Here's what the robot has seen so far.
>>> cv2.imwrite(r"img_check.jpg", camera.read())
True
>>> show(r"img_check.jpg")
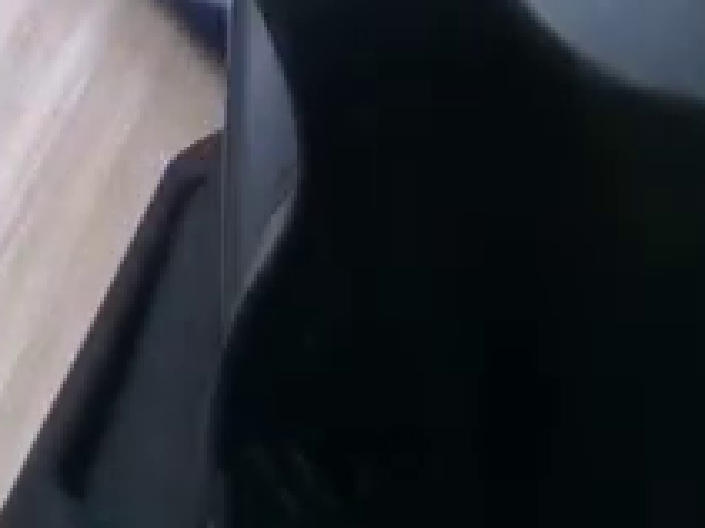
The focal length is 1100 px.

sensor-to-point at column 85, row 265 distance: 14.2 inches
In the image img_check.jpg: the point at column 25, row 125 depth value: 13.1 inches
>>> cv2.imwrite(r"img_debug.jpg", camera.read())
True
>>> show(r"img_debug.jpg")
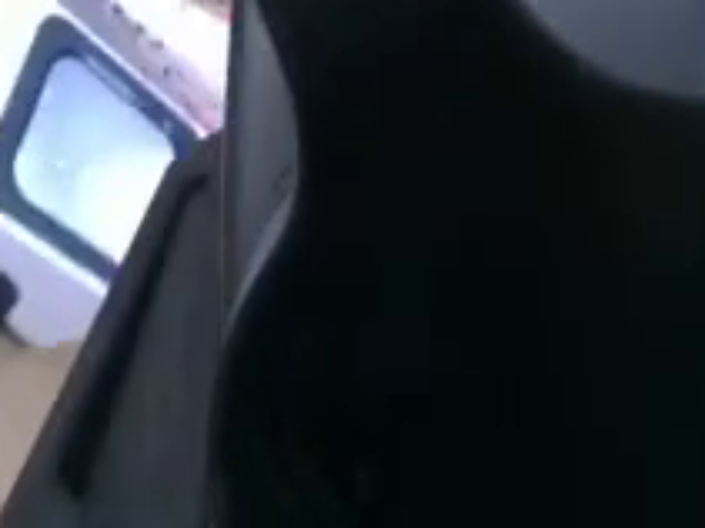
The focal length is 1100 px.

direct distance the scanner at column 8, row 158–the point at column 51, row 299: 2.3 inches
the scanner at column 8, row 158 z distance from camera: 14.2 inches
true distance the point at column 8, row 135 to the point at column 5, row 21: 1.8 inches
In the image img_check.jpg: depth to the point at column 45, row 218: 13.6 inches
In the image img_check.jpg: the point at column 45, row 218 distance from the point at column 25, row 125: 1.2 inches
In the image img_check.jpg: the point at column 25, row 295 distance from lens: 13.4 inches
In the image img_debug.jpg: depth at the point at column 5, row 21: 14.9 inches
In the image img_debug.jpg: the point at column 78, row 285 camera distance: 15.0 inches
